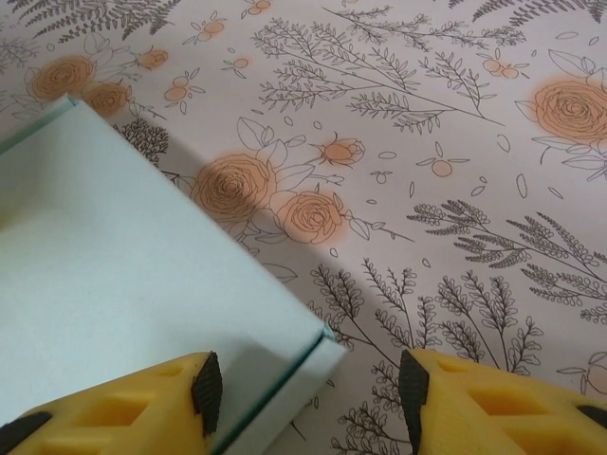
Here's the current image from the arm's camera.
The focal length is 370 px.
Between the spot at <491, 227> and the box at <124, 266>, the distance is 14.1 cm.
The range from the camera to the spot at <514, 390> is 7.0 cm.
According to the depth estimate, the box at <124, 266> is 11.3 cm from the camera.
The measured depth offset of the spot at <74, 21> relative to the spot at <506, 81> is 6.3 cm.
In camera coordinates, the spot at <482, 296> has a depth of 14.2 cm.
